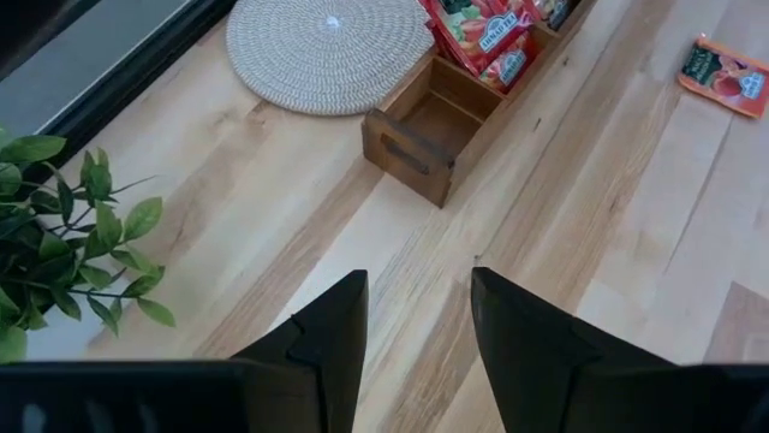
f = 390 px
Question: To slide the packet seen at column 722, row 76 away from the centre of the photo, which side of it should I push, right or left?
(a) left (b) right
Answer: a

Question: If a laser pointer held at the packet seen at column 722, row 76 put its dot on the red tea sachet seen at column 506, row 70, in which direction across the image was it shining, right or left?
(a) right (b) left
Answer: b

